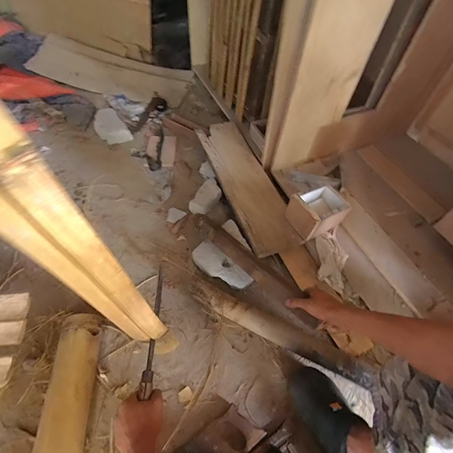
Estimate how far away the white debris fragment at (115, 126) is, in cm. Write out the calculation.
Edge pixels: (97, 110), (124, 143)
True span ~ 19.9 cm
Span in the image = sqrt((124 - 97)**2 + (143 - 110)**2) = 43 px
Focal length ~ 270 px
Distance from the camera = focal length * true span / span in the image = 270 * 19.9 / 43 = 125.0 cm
